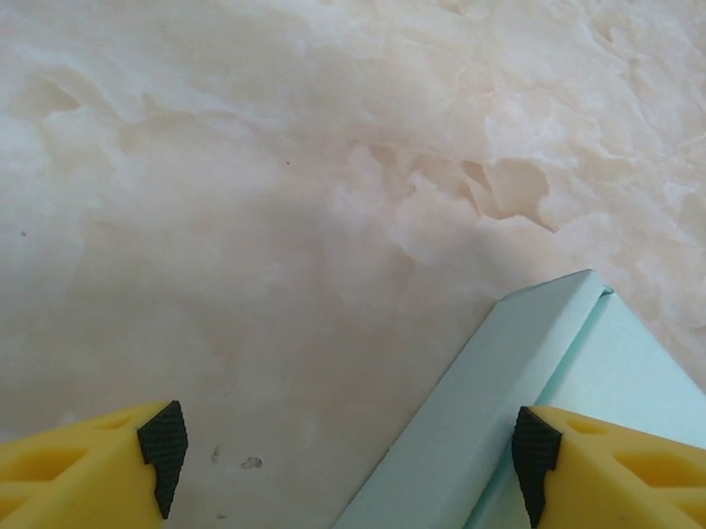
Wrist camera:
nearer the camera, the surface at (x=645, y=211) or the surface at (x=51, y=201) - The surface at (x=51, y=201)
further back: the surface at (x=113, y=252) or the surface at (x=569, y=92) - The surface at (x=569, y=92)
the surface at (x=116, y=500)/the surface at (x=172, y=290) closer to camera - The surface at (x=116, y=500)
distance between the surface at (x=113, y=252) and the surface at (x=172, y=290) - 18 mm
